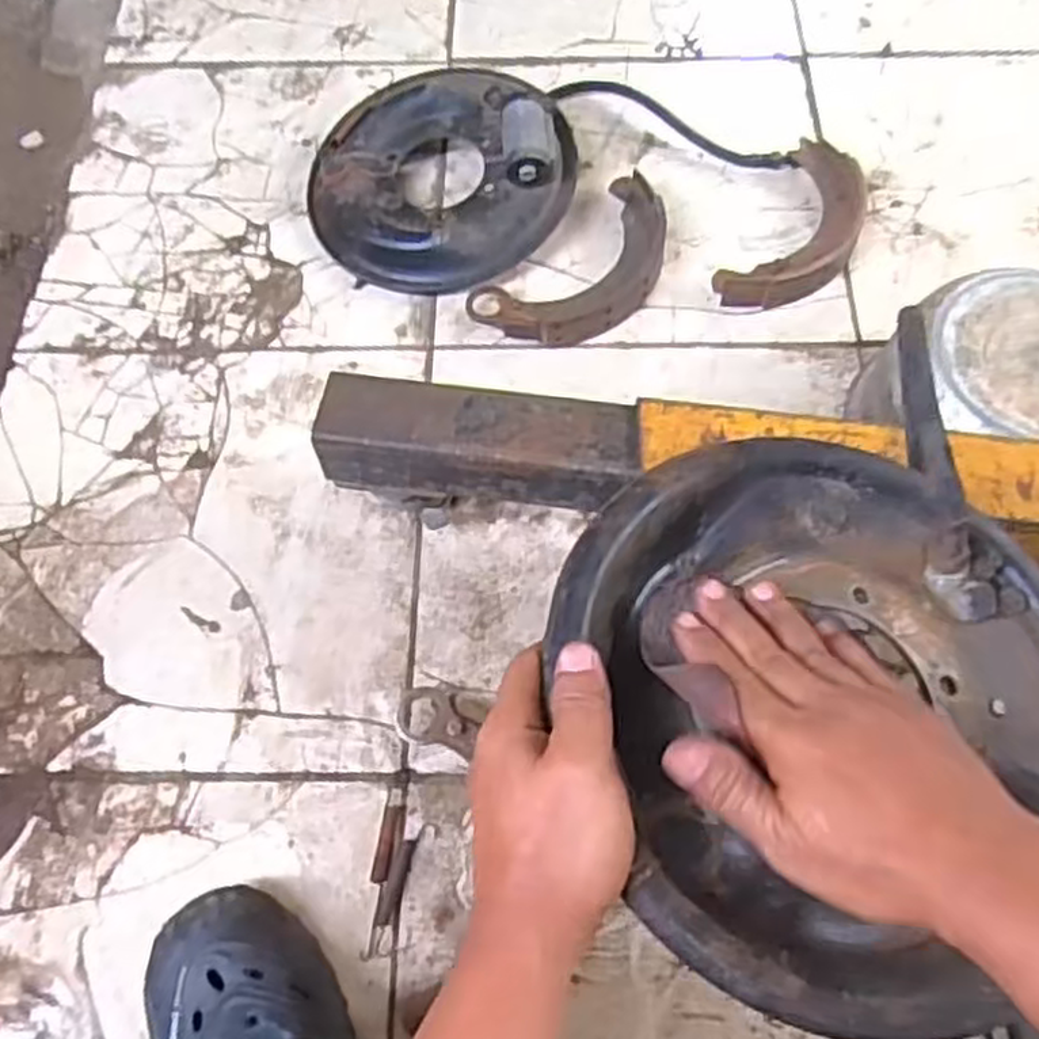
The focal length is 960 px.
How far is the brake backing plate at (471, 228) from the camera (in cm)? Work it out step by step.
Edge pixels: (309, 181), (576, 181)
Physical size parallel to the image plane ≈ 27.2 cm
Size in the image = 576 - 309 = 267 px
Distance from the camera = focal length * physical size / size in the image = 960 * 27.2 / 267 = 97.8 cm
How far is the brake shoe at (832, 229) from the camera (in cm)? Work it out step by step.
Edge pixels: (847, 153), (748, 309)
Physical size parallel to the image plane ≈ 18.3 cm
Size in the image = sqrt((847 - 748)^2 + (309 - 153)^2) = 185 px
Distance from the camera = focal length * physical size / size in the image = 960 * 18.3 / 185 = 95.0 cm
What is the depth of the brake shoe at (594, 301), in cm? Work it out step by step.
Edge pixels: (476, 322), (651, 186)
Physical size parallel to the image plane ≈ 21.7 cm
Size in the image = sqrt((651 - 476)^2 + (322 - 186)^2) = 222 px
Distance from the camera = focal length * physical size / size in the image = 960 * 21.7 / 222 = 93.8 cm
